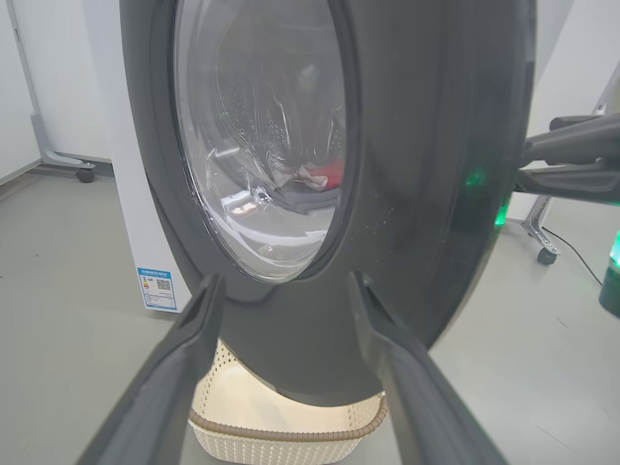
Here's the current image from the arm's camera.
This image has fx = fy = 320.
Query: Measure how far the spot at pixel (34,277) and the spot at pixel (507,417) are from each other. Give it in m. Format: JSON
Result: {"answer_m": 0.948}
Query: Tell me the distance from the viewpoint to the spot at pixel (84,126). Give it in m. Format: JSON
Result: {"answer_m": 0.936}
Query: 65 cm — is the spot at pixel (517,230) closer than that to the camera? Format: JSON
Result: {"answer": false}
